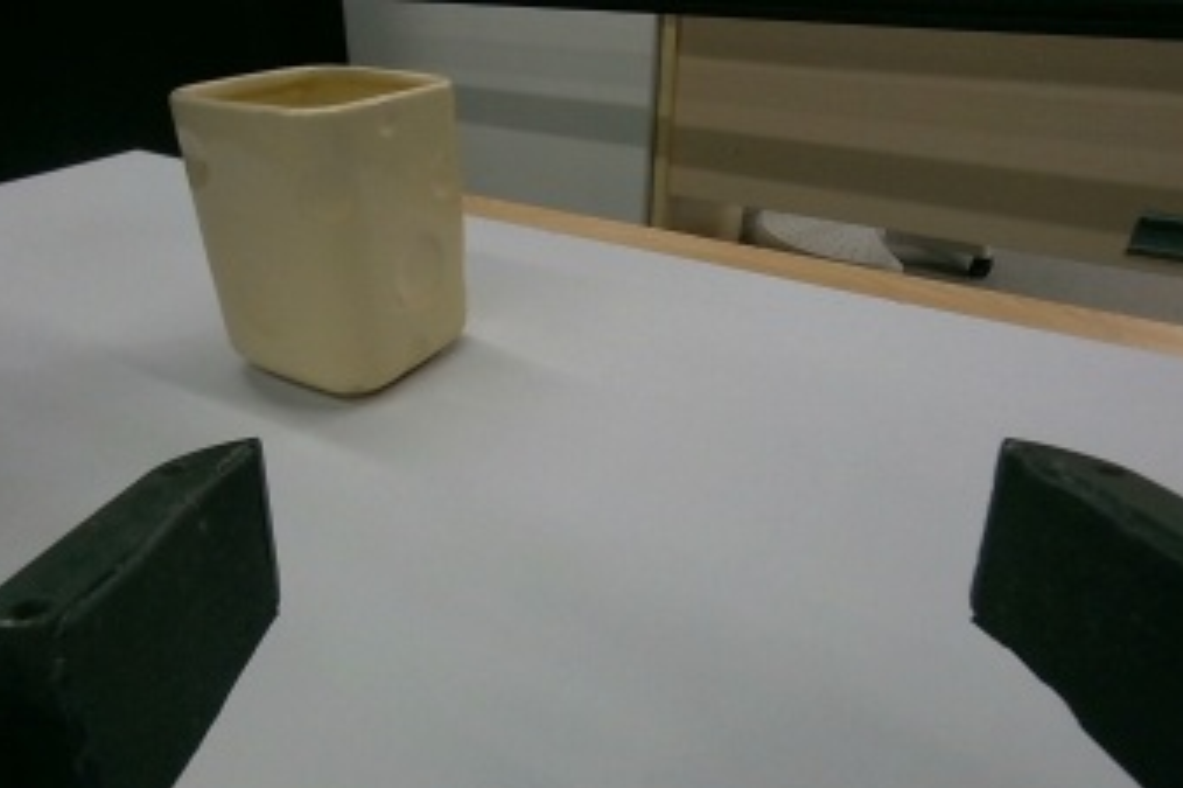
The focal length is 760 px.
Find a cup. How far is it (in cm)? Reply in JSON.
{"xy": [316, 145], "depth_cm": 24.1}
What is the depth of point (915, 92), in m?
1.23
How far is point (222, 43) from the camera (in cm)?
115.2
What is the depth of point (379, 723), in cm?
17.7
